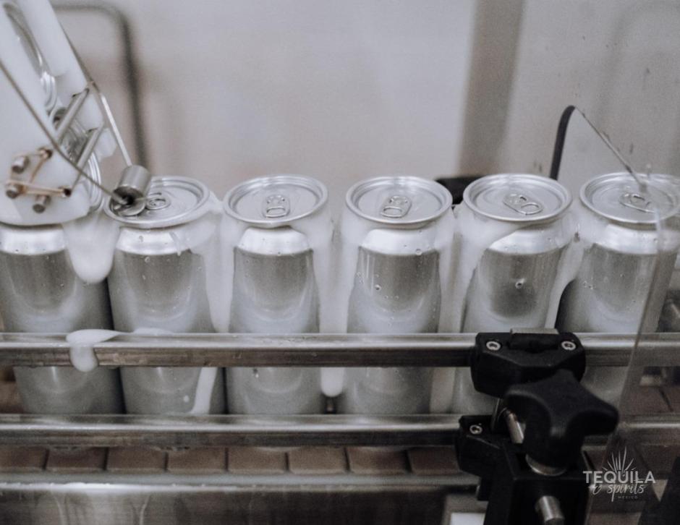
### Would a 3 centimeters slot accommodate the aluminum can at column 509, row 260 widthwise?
No.

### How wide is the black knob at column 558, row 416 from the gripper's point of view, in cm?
4.7 centimeters.

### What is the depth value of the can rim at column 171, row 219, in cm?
49.3 centimeters.

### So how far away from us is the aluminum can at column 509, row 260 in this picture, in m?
0.494 meters.

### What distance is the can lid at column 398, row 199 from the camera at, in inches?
20.6 inches.

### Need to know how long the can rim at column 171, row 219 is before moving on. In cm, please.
5.1 centimeters.

